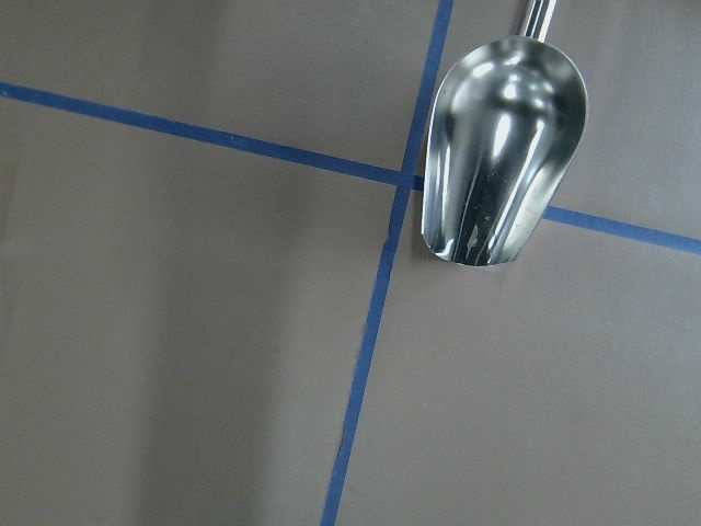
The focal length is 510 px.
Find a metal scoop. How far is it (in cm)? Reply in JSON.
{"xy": [509, 109], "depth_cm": 31.8}
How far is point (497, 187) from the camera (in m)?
0.326
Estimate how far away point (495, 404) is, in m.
0.361
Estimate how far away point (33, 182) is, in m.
0.351
